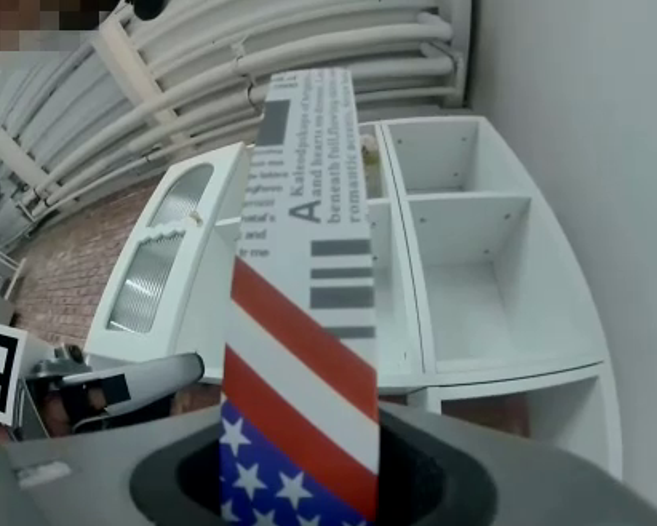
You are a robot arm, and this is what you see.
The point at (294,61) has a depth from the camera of 102.4 cm.
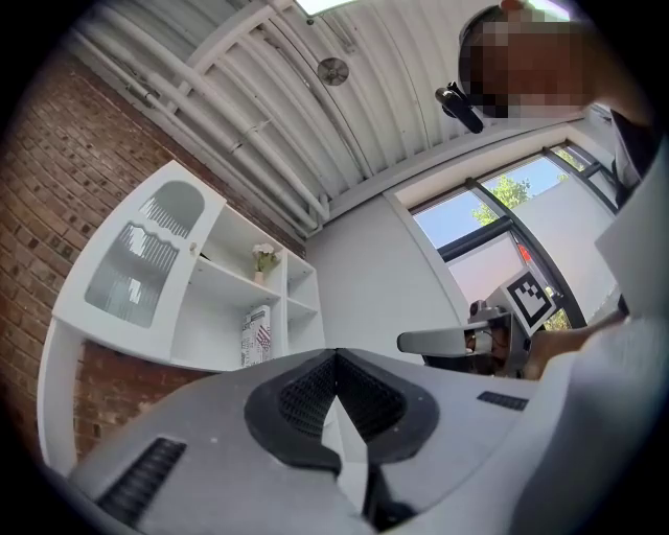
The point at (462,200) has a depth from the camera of 147.0 cm.
